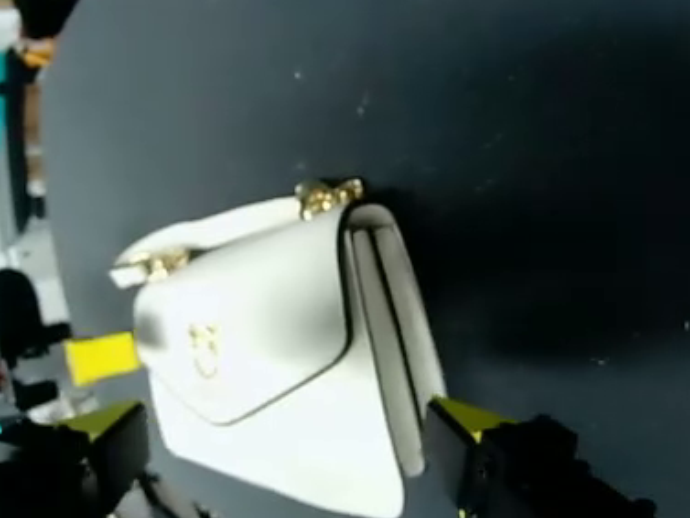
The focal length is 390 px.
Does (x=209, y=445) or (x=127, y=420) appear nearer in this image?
(x=127, y=420)

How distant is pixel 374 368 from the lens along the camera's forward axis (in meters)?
0.13

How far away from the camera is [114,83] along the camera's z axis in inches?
12.36

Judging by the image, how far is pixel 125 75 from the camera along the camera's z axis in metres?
0.30

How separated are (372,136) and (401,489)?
0.15 meters

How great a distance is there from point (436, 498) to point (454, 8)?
9.92 inches

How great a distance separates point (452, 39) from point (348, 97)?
0.06 metres

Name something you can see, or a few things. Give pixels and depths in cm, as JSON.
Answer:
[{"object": "bag", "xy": [266, 356], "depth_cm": 16.3}]

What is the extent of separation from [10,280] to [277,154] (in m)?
0.24

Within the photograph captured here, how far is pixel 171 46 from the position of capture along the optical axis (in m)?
0.25

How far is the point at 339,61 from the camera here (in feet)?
0.58

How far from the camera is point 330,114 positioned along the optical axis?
18.6 centimetres

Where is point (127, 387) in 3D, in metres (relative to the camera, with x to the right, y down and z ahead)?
(-0.296, 0.181, 0.457)

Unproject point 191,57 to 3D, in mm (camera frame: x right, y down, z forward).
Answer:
(-106, -147, 238)

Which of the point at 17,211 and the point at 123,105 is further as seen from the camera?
the point at 17,211

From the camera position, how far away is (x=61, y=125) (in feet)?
1.44

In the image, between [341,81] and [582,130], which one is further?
[341,81]

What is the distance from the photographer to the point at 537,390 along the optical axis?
0.15 meters
